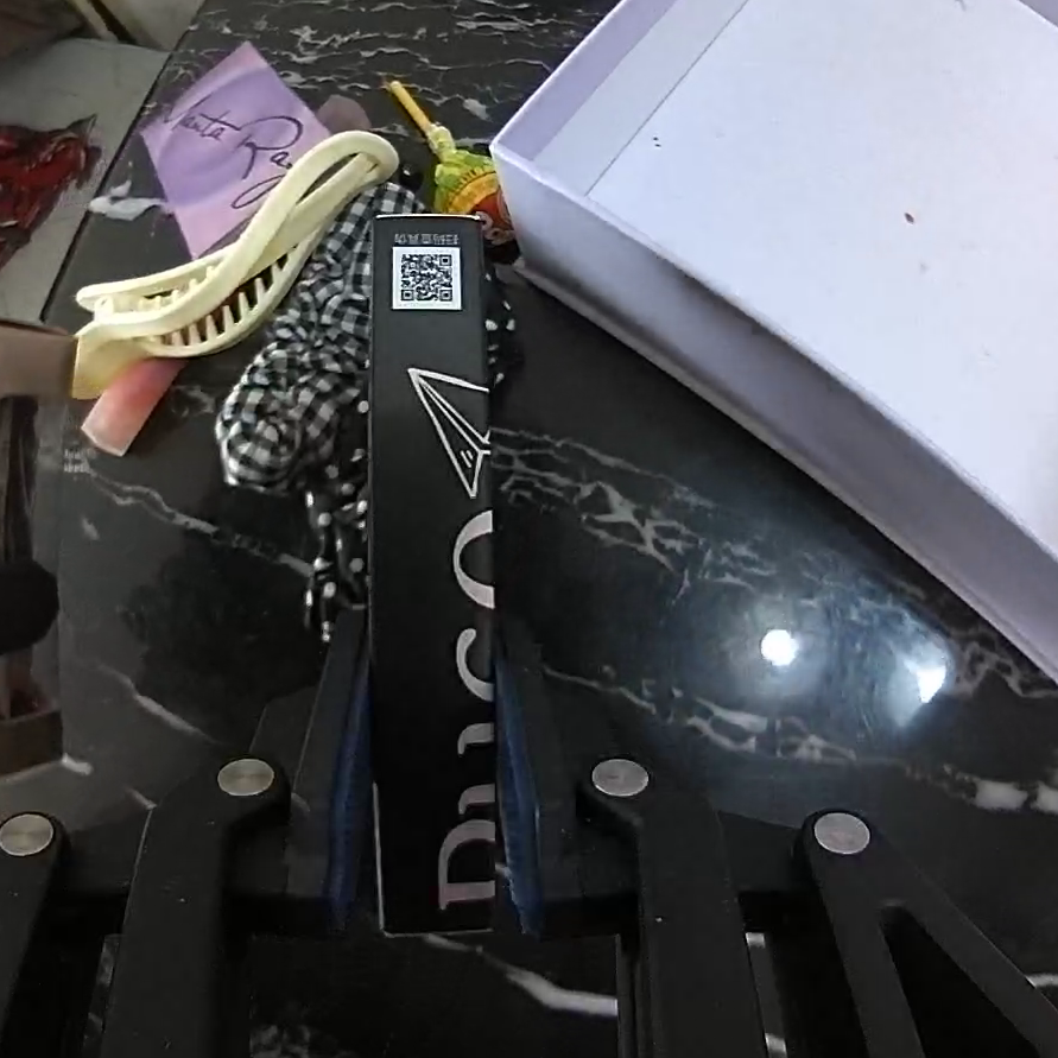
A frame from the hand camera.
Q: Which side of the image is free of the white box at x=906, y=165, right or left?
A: Left
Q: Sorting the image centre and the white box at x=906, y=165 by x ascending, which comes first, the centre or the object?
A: The centre
